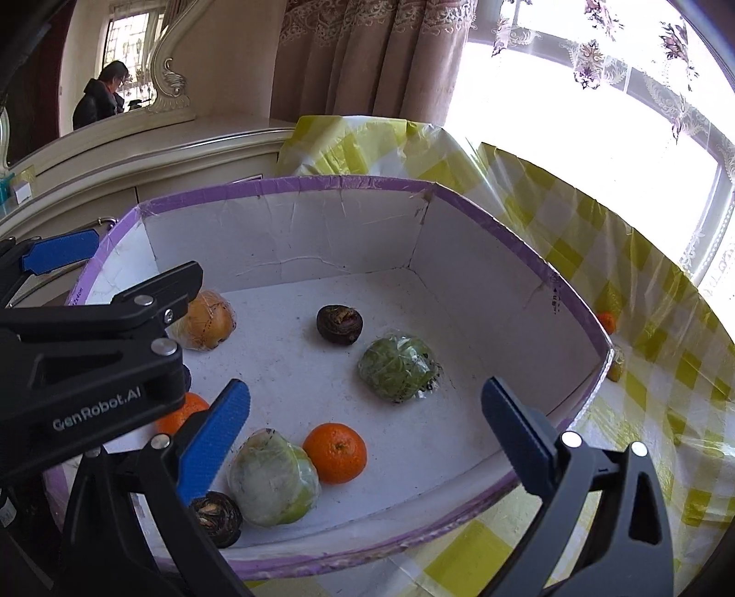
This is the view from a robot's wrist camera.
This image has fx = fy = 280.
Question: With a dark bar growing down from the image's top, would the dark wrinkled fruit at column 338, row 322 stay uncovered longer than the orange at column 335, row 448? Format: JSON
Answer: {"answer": "no"}

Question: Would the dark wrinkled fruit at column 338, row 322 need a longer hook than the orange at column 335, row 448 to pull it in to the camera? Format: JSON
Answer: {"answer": "yes"}

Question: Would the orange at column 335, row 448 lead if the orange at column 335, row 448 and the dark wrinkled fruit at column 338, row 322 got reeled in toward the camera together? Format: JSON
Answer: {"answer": "yes"}

